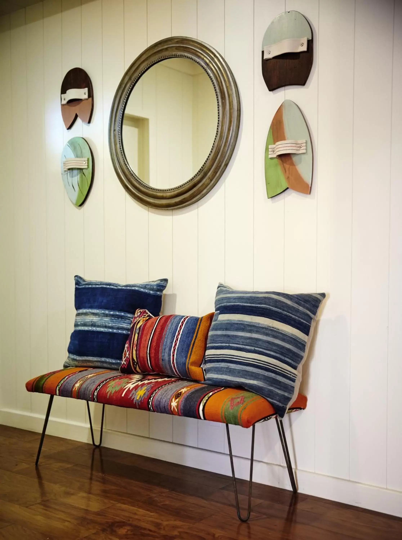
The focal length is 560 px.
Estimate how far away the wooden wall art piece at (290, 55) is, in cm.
251.6
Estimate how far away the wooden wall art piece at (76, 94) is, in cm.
332.6
